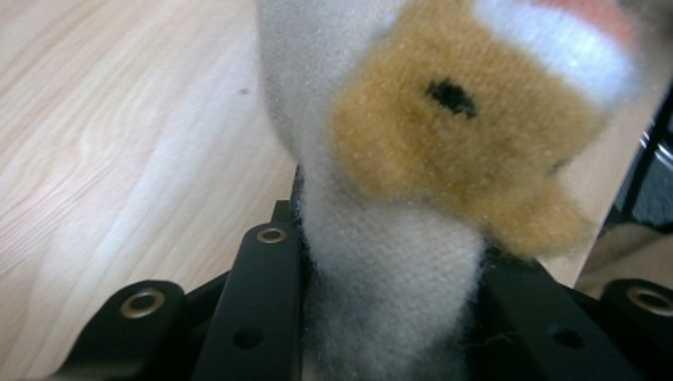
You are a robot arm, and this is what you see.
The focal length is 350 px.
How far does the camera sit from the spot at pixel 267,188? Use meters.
0.196 m
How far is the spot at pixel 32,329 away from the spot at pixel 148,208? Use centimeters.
7.4 cm
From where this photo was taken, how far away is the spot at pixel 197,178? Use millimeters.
191 mm
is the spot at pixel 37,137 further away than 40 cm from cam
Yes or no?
no
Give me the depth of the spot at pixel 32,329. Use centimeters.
16.3 cm
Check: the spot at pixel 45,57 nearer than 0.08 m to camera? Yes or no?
no
